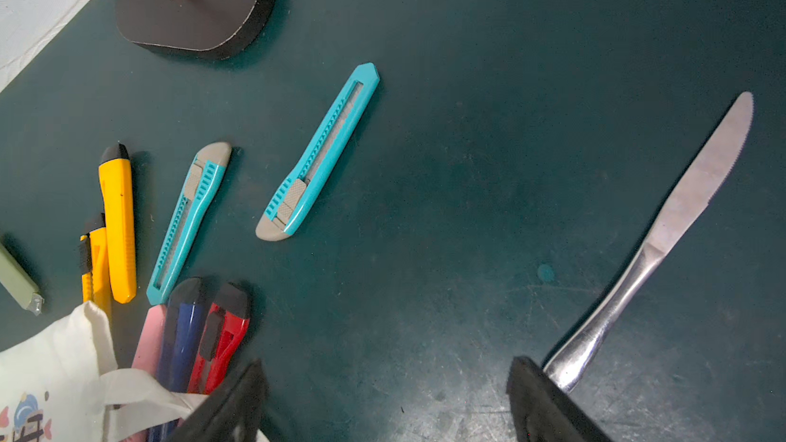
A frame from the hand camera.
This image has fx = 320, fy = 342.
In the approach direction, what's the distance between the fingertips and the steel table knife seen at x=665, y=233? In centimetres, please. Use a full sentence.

Moving straight along its axis, the tool tip reaches the level of the steel table knife seen at x=665, y=233 after 9.4 cm.

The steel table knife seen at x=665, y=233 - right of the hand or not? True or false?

True.

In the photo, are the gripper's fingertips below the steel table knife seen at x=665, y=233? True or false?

True.

